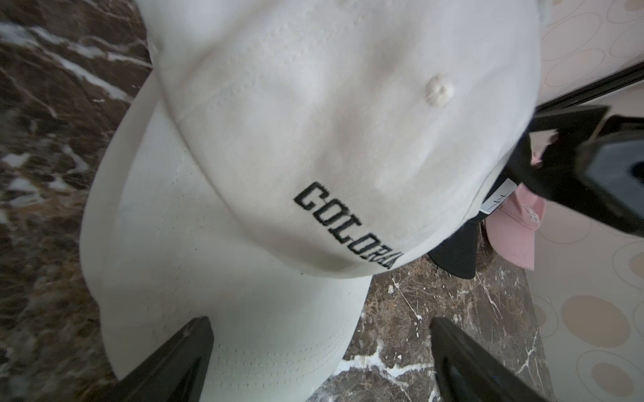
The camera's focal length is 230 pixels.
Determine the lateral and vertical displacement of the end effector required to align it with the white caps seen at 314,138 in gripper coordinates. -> 2mm left and 70mm up
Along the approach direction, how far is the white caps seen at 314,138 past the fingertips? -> 19mm
